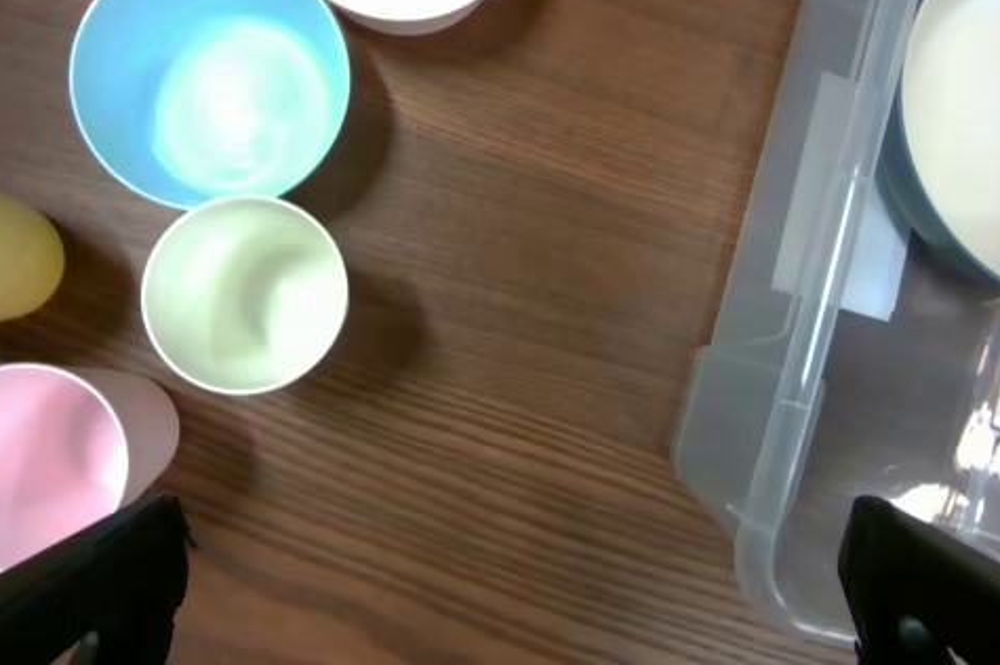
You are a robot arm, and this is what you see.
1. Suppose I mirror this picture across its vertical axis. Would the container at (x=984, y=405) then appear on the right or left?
left
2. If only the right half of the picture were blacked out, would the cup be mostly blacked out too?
no
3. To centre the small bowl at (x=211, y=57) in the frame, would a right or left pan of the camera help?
left
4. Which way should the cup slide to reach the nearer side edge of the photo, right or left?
left
